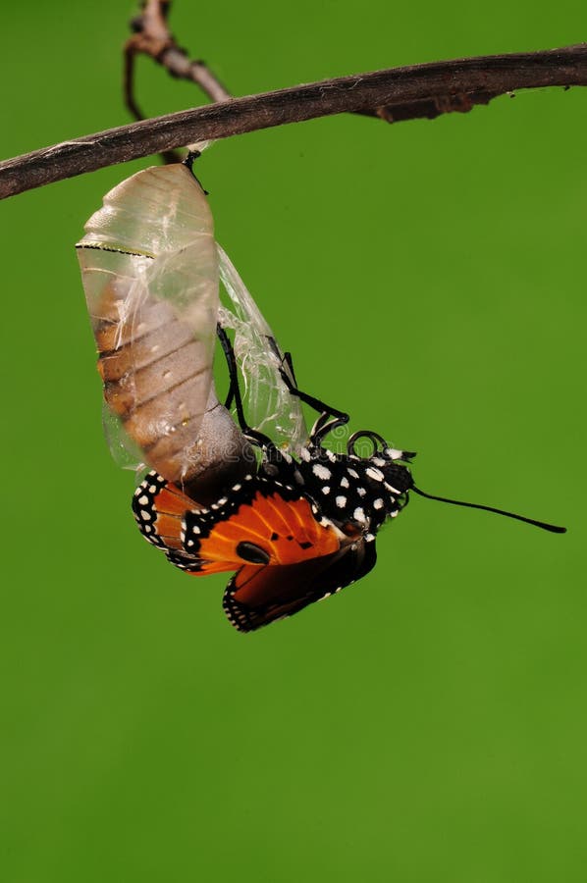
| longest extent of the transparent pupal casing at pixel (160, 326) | 2 centimetres |
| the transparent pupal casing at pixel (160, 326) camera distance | 10 centimetres |
